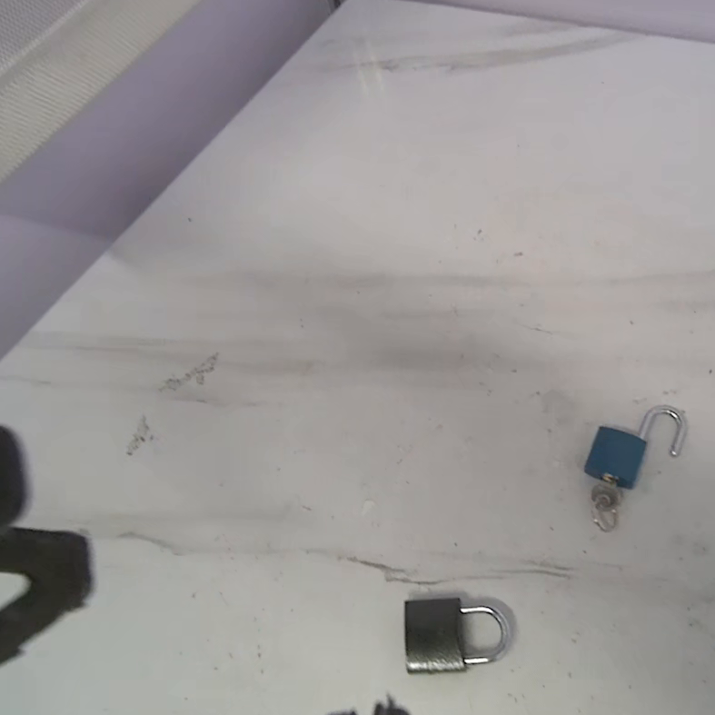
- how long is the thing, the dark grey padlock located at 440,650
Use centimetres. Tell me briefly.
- 5.2 cm end to end.
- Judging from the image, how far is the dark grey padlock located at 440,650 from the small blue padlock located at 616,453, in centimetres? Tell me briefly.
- Looks like 13.0 cm.
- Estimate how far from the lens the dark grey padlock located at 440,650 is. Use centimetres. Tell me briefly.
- Roughly 29.1 cm from the viewpoint.
